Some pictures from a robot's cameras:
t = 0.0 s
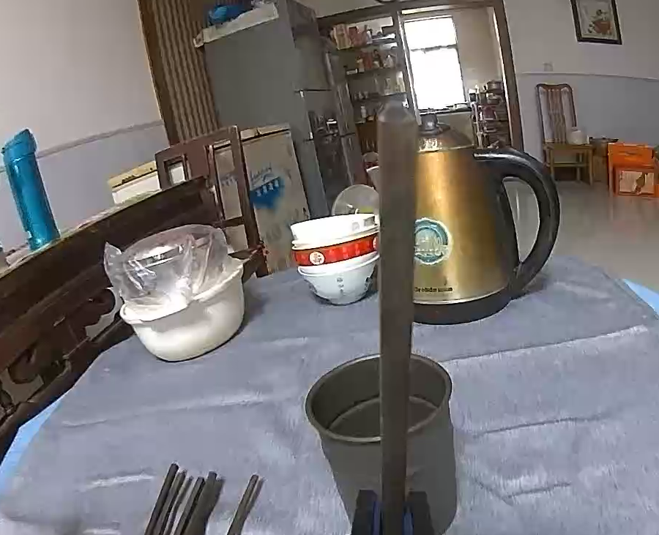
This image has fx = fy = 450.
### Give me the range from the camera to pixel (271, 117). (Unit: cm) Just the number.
286.2

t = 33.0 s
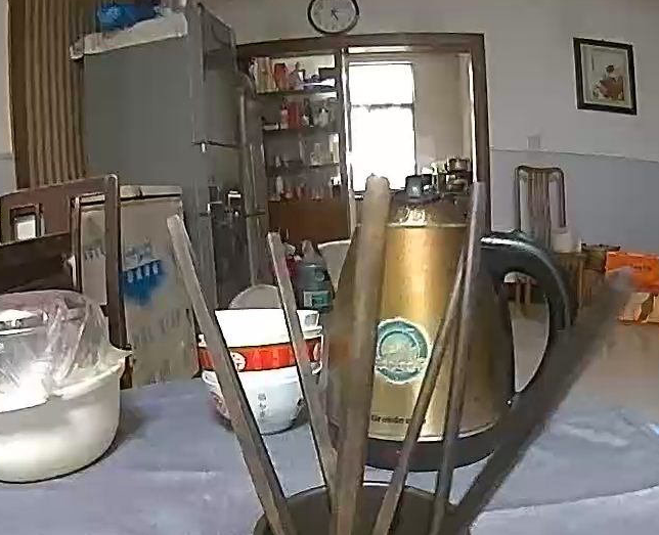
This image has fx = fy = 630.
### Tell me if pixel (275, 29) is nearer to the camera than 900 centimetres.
yes

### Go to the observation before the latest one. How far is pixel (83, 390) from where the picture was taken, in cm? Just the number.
55.4

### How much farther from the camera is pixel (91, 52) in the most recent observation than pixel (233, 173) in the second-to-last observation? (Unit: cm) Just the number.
118.7

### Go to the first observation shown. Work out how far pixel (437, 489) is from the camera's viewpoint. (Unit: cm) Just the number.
22.5

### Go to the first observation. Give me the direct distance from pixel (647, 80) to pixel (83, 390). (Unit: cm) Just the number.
499.5

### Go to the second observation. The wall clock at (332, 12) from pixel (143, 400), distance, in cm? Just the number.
430.5

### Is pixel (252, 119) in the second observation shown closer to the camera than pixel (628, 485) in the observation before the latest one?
no

